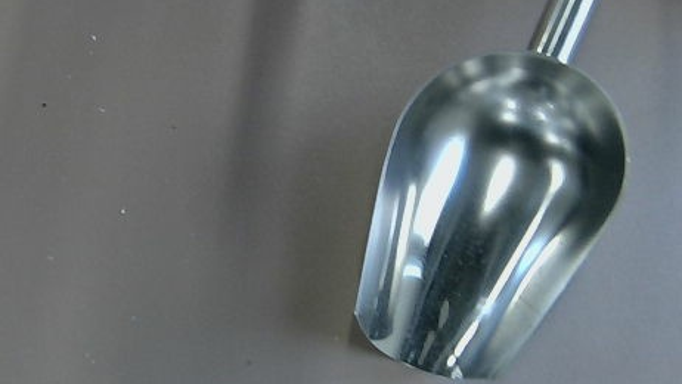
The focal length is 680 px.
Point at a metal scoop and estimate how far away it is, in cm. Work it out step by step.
Pixel: (504, 172)
Opposite edges: (453, 67), (623, 172)
Size in the image = √((623 - 453)² + (172 - 67)²) = 200 px
Real size ≈ 8.2 cm
Distance from the camera = focal length × real size / size in the image = 680 × 8.2 / 200 = 27.9 cm
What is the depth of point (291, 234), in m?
0.33
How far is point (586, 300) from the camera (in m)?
0.32
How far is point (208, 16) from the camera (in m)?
0.35
